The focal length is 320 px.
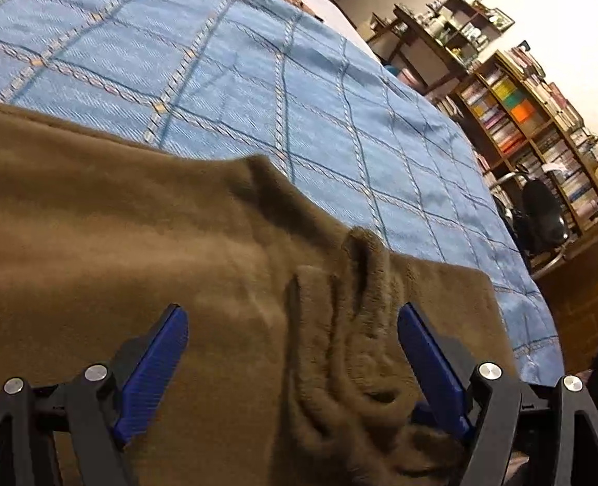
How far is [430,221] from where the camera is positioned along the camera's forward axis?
0.469 m

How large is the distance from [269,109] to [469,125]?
2576mm

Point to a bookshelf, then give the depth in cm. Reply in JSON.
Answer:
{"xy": [530, 127], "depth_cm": 182.4}

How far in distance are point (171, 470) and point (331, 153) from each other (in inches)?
14.27

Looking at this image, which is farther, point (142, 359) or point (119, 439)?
point (142, 359)

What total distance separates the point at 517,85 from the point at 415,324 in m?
2.781

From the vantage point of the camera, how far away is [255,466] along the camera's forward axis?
0.446 ft

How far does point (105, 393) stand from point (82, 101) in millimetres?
231

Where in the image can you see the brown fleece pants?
(89,268)

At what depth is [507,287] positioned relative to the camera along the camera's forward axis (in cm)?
54.1

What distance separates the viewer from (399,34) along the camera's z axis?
295.1cm

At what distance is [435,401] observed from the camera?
8.3cm

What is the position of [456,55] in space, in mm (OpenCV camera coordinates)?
(1561, -1799, 2458)

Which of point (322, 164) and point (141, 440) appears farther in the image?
point (322, 164)

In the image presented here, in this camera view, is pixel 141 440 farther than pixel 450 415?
Yes

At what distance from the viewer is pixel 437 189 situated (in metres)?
0.561

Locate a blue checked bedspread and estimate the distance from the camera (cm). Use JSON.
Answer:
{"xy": [244, 85], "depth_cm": 34.8}

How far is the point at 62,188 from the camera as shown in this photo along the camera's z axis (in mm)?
146

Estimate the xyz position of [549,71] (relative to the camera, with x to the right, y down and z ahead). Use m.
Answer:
(2.057, -1.333, 1.714)

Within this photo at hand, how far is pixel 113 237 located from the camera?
0.501 feet
